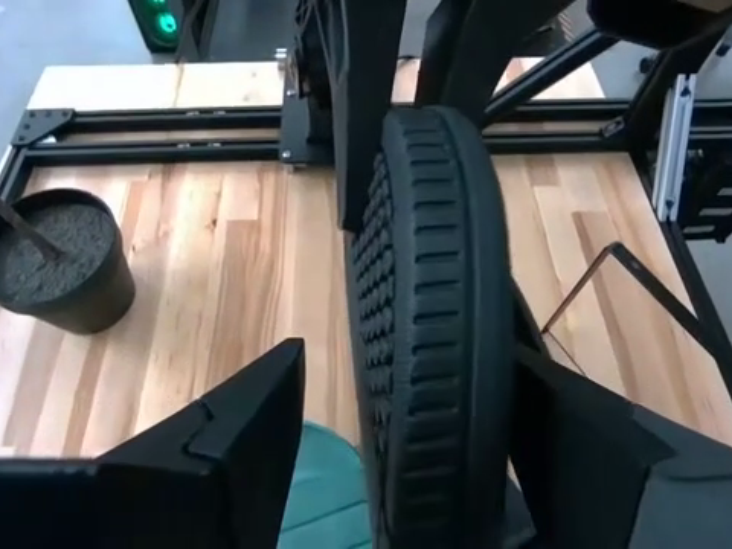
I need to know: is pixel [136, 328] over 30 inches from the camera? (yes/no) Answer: no
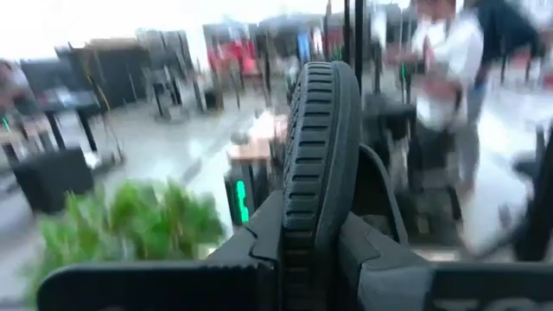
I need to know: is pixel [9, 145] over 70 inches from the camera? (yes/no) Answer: yes
